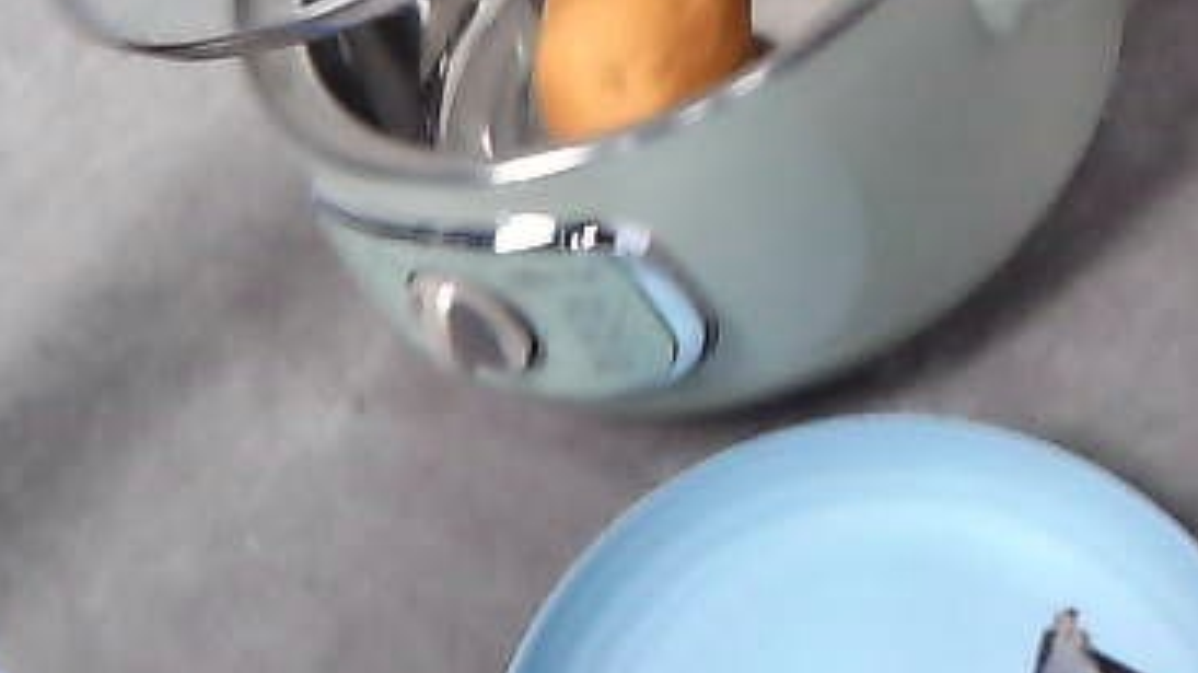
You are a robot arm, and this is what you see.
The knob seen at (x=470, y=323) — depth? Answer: 16 in
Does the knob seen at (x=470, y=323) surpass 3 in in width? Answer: no
